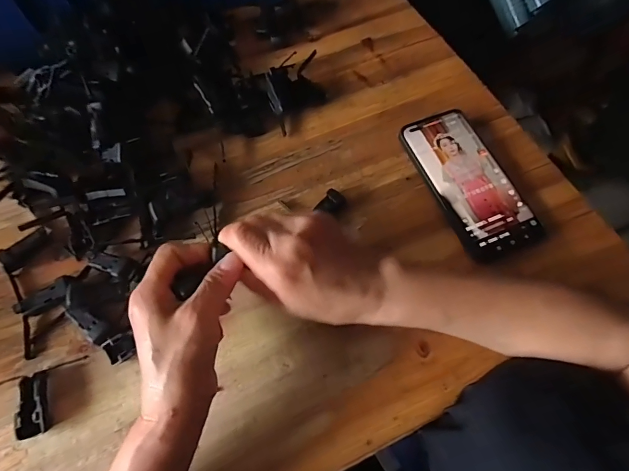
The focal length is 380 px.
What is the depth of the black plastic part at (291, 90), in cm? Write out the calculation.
Edge pixels: (271, 67), (286, 135)
Physical span parallel to the image plane ≈ 7.8 cm
Span in pixels = √((286 − 271)² + (135 − 67)²) = 70 px
Distance = focal length × physical span ÷ span in pixels = 380 × 7.8 ÷ 70 = 42.3 cm
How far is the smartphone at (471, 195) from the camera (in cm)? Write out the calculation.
Edge pixels: (430, 116), (512, 251)
Physical span parallel to the image plane ≈ 16.1 cm
Span in pixels = √((512 − 430)² + (251 − 116)²) = 158 px
Distance = focal length × physical span ÷ span in pixels = 380 × 16.1 ÷ 158 = 38.7 cm
